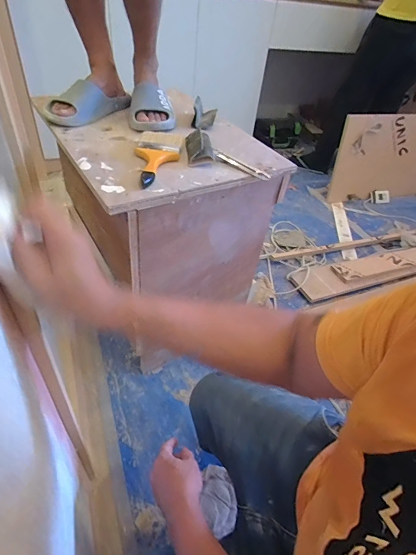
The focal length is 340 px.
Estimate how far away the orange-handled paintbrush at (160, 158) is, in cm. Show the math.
Edges: (139, 180), (182, 141)
Real size across the view ≈ 12.0 cm
Apparent size = √((182 - 139)² + (180 - 141)²) = 58 px
Distance from the camera = focal length · real size / apparent size = 340 · 12.0 / 58 = 70.3 cm
